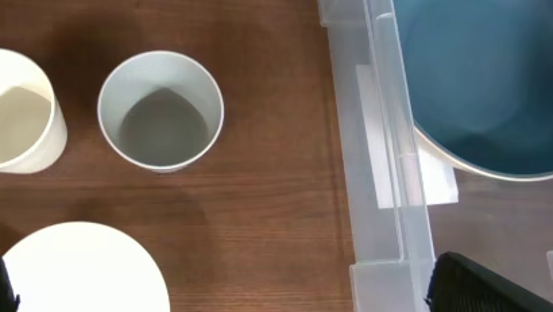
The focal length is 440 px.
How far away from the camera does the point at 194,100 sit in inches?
12.58

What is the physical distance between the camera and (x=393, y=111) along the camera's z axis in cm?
23.9

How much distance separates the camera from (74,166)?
326mm

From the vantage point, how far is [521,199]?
0.403 m

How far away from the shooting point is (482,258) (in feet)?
1.260

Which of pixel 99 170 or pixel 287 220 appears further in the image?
pixel 287 220

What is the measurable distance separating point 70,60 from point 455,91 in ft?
1.096

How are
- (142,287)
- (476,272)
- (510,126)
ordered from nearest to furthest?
(476,272) → (142,287) → (510,126)

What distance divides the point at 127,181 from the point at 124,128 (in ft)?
0.137

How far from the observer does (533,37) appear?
1.338ft

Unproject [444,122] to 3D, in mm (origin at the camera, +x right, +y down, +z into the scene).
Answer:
(144, -30, 395)

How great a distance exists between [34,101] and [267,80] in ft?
0.622

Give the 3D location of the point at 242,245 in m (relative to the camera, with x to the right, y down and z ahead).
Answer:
(-0.028, 0.068, 0.344)

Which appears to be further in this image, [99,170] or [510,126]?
[510,126]

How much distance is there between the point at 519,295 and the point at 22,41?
1.240 feet

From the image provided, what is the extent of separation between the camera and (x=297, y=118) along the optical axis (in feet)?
1.227

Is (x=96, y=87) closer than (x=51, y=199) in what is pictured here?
No

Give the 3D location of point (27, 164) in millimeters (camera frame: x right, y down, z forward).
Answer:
(-162, 6, 269)

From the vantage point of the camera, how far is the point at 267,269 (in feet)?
1.130

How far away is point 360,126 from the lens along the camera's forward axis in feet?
1.092

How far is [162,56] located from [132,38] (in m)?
0.103

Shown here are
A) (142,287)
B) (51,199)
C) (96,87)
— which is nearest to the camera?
(142,287)

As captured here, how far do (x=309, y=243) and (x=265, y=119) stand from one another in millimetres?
106
